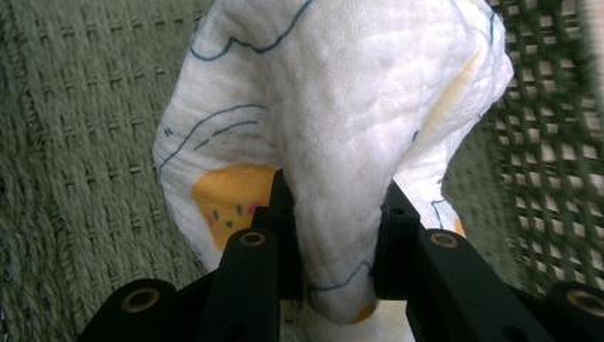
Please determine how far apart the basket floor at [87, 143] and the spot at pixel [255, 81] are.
11.7 cm
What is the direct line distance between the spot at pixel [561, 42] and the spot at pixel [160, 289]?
19.4 cm
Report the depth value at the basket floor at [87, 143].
15.6 cm
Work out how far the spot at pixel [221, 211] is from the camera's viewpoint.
9.5 cm
